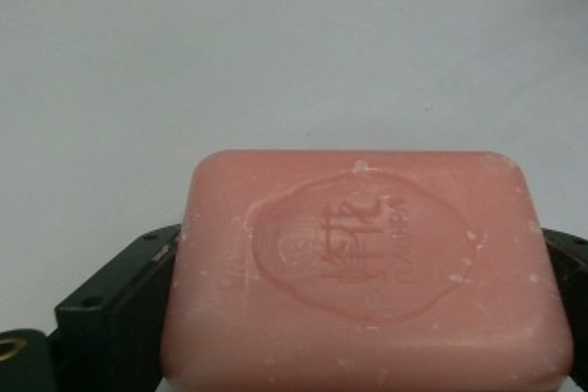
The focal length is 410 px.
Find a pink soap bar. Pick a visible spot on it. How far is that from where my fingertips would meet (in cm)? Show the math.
Where the fingertips would meet: at (354, 247), depth: about 11.2 cm
Pink soap bar: at (366, 275), depth: about 7.4 cm
Ahead = object depth - fingertip depth = 7.4 - 11.2 = -3.8 cm
Right of the fingertips: about -0.1 cm
Down from the fingertips: about 0.3 cm
Straight-line distance = sqrt(ahead^2 + right^2 + down^2) = sqrt((-3.8)^2 + (-0.1)^2 + 0.3^2) = 3.8 cm
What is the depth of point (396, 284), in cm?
7.3
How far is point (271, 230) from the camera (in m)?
0.079
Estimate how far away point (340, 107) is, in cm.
14.4
